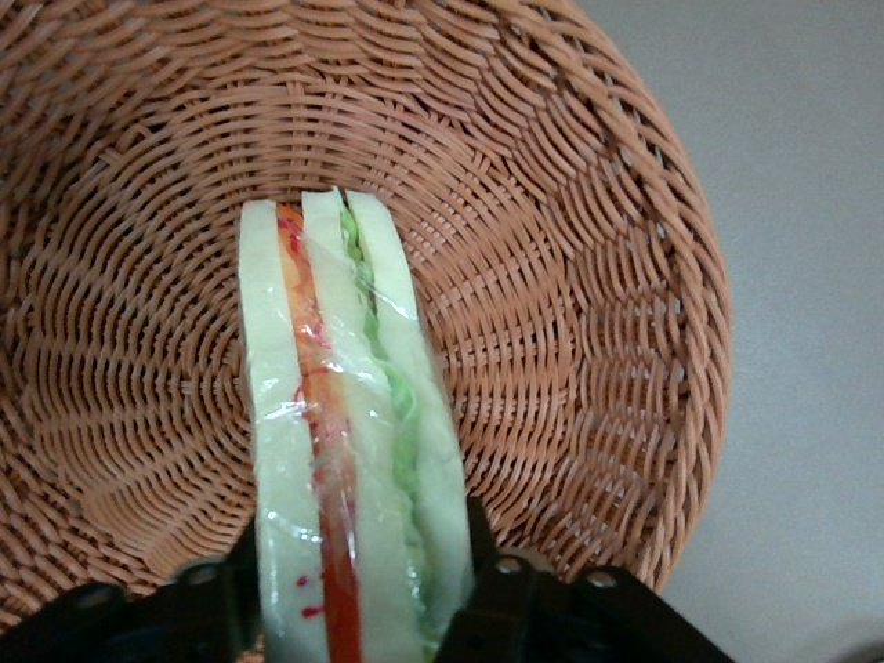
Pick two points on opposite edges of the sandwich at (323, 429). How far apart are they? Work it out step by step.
Actual size ≈ 5.0 cm
Edge pixels: (253, 434), (450, 420)
Size in the image = √((450 - 253)² + (434 - 420)²) = 197 px
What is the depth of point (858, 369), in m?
0.224
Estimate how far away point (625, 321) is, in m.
0.187
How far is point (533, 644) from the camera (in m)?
0.085
